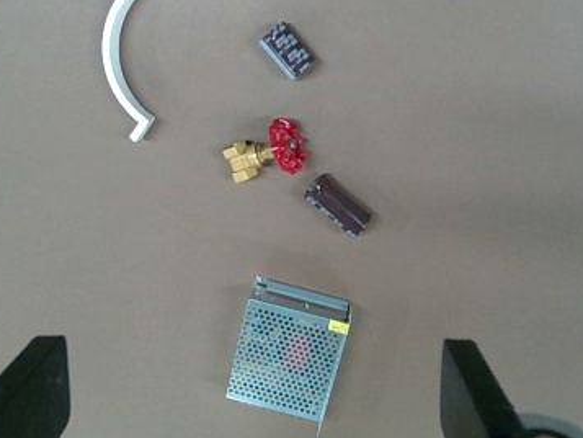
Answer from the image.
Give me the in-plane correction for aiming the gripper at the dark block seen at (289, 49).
Aiming the tool tip at the dark block seen at (289, 49) without moving forward requires 0.01 meters to the right and 0.10 meters up.

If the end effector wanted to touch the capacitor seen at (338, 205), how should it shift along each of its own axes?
In the end effector's own frame, reaching the capacitor seen at (338, 205) takes a move of 0.05 meters to the right, 0.04 meters down and 0.42 meters forward.

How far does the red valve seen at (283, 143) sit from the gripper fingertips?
The separation between the fingertips and the red valve seen at (283, 143) measures 0.40 meters.

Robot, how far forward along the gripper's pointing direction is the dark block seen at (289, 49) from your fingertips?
Ignoring sideways offset, the dark block seen at (289, 49) is ahead of the fingertips along the gripper's pointing direction by 0.41 meters.

